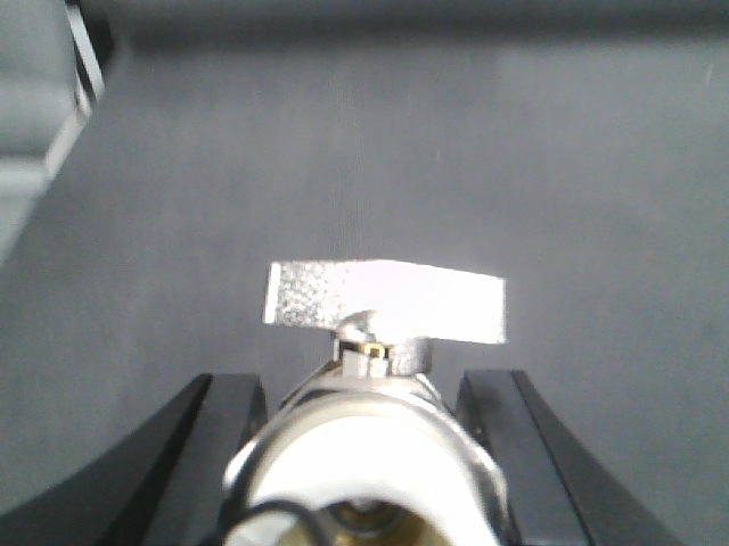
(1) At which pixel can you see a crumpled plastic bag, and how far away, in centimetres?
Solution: crumpled plastic bag not visible
